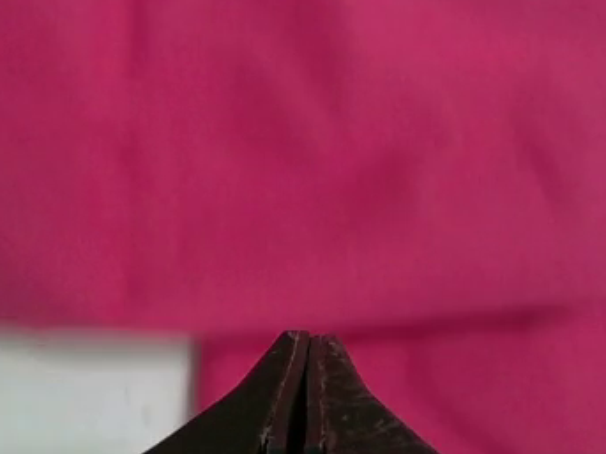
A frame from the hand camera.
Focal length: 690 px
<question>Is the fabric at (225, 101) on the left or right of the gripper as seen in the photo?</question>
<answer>left</answer>
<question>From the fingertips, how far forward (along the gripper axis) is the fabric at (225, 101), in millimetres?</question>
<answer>The fabric at (225, 101) is 145 mm ahead.</answer>
